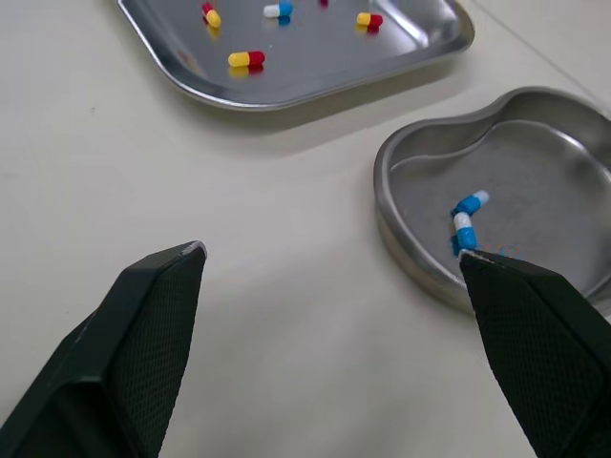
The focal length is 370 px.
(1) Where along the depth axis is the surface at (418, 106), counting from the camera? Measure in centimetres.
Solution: Roughly 22.6 centimetres.
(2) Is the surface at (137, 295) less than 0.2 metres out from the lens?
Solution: Yes.
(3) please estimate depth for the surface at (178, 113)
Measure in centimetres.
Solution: Roughly 19.6 centimetres.
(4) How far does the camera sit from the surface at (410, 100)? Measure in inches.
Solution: Roughly 9.0 inches.
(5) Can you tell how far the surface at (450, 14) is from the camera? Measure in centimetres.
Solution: Roughly 24.7 centimetres.
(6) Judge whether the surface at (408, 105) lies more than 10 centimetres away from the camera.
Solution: Yes.
